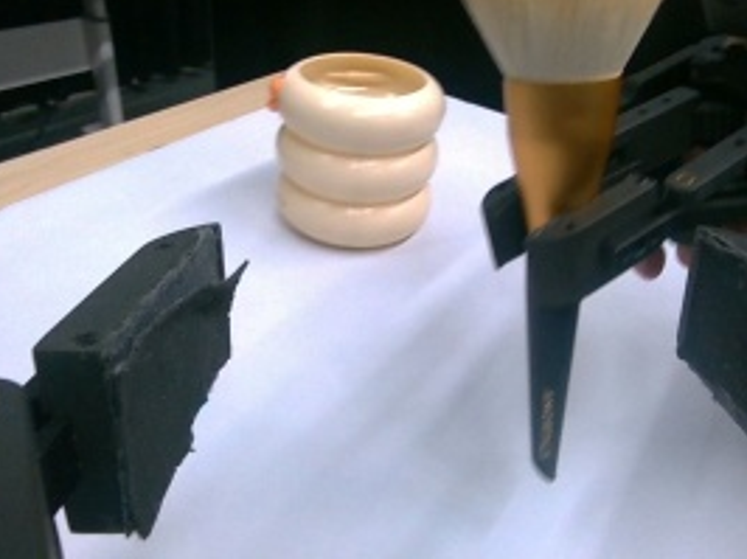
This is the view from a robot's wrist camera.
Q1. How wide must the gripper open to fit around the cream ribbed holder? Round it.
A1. 10 centimetres.

